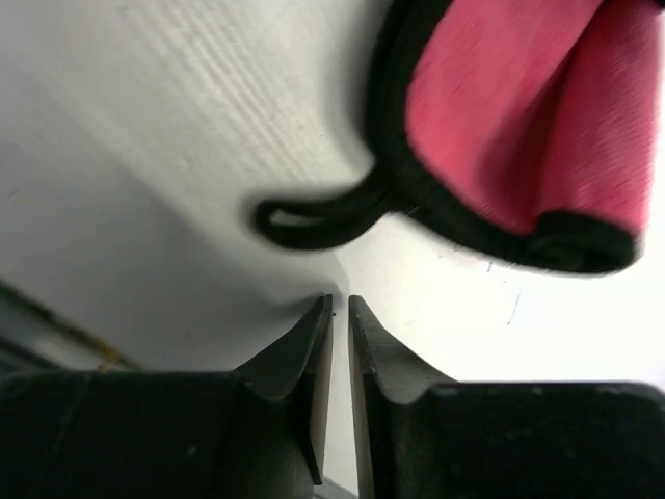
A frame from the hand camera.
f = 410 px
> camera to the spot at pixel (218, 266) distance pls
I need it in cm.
12.4 cm
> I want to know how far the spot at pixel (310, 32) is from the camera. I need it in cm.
11.0 cm
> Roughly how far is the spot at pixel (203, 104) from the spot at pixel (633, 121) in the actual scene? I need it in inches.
5.1 in
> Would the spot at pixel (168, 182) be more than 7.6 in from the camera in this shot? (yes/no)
no
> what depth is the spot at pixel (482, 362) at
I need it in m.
0.236 m
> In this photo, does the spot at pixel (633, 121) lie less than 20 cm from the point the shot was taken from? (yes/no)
yes
